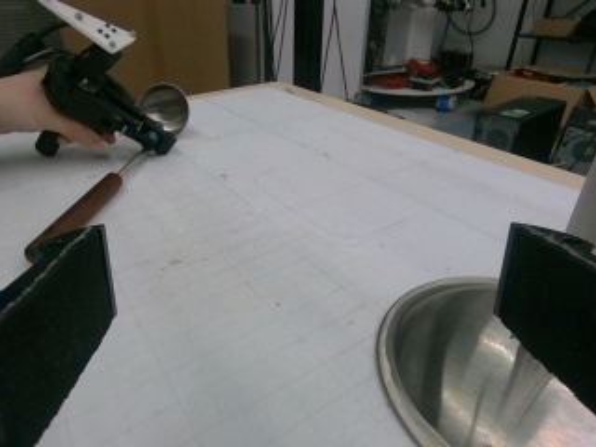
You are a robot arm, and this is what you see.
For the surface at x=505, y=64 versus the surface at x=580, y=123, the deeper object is the surface at x=505, y=64.
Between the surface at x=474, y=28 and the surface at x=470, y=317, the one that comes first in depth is the surface at x=470, y=317.
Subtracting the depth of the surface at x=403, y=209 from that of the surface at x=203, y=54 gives 1.57 m.
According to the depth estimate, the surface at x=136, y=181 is 0.39 m from the camera.
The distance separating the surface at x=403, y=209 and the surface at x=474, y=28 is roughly 3.39 m.
